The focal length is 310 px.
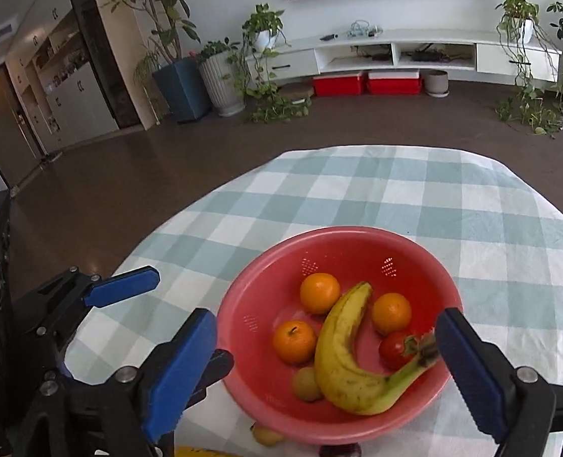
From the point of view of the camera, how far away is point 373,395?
156 millimetres

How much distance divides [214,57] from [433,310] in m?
2.176

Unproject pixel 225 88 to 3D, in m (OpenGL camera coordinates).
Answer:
(-0.432, 1.004, -2.048)

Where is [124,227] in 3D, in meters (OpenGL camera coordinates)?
(-0.869, 0.006, -1.546)

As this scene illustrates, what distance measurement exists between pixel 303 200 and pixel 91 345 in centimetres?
35.7

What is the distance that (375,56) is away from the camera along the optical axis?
1.757 m

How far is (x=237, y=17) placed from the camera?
1.905 meters

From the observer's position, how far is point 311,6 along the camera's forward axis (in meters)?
1.695

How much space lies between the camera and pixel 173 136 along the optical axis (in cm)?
228.9

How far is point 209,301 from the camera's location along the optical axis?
1.107 feet

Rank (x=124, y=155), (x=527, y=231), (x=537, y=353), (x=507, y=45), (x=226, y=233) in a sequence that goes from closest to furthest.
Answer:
(x=537, y=353), (x=527, y=231), (x=226, y=233), (x=507, y=45), (x=124, y=155)

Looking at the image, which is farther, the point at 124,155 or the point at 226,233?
the point at 124,155

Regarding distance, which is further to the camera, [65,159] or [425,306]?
[65,159]

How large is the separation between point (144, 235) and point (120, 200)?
0.566m

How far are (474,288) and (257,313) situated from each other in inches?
8.19

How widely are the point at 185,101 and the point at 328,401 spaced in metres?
2.454

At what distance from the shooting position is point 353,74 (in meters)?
1.793

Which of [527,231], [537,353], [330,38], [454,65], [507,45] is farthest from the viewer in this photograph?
[330,38]

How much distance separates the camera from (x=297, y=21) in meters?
1.809

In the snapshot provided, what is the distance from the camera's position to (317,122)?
67.83 inches

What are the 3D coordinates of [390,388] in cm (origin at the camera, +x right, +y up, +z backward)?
(5.9, -9.2, -15.2)

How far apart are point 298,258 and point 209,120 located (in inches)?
88.49

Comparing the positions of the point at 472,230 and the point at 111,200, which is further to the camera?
the point at 111,200
